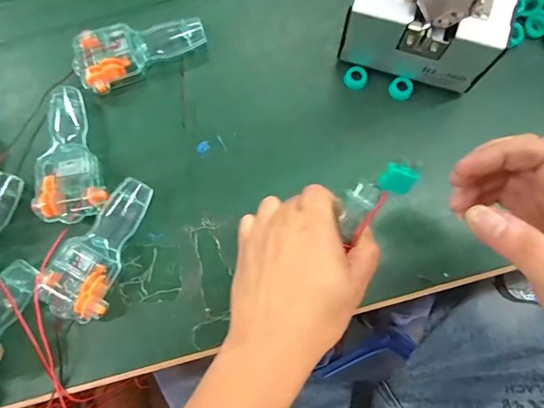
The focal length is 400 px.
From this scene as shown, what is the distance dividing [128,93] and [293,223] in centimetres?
23.7

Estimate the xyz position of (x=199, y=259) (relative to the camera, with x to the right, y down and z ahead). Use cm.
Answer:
(-6.4, 4.9, 35.3)

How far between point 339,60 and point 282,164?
120 mm

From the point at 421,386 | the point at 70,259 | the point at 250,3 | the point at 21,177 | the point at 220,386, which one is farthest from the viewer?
the point at 421,386

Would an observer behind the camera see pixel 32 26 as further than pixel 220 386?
Yes

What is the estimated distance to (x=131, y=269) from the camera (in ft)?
1.151

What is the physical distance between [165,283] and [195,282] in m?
0.026

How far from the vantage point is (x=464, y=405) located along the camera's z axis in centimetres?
45.6

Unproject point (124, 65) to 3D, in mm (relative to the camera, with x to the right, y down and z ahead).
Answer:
(-141, -132, 381)

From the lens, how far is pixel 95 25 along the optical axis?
422 millimetres

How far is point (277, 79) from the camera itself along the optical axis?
39.0 centimetres

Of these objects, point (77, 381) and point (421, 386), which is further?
point (421, 386)

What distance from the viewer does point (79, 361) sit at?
0.336 meters

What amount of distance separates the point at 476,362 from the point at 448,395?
56mm

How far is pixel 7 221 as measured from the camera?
0.357 m

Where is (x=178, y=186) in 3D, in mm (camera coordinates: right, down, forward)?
(-86, -17, 370)

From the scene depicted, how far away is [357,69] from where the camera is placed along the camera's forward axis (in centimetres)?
38.5

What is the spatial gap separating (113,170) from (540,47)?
43.1 centimetres

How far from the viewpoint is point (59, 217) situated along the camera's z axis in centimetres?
34.5

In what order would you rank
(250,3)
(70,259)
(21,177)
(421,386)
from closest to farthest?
(70,259), (21,177), (250,3), (421,386)

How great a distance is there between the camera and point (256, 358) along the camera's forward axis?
236mm

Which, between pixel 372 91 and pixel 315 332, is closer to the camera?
pixel 315 332

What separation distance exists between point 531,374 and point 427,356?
0.376 ft
